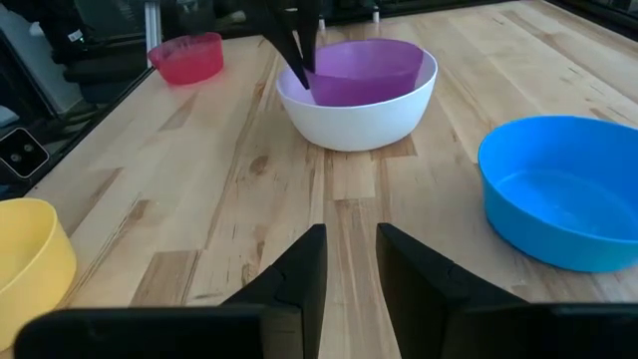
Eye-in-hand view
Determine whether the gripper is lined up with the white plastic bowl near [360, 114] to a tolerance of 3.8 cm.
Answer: yes
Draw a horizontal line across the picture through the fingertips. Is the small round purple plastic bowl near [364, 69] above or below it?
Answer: above
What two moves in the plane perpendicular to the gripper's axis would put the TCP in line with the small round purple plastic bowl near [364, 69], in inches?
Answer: right by 1.6 in and up by 1.8 in
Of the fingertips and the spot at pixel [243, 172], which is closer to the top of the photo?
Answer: the spot at pixel [243, 172]
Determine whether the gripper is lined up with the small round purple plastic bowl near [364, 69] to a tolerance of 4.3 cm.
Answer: no
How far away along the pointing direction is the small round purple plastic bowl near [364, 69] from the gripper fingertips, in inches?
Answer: 12.5 in
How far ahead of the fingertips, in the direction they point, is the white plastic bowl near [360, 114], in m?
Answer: 0.190 m
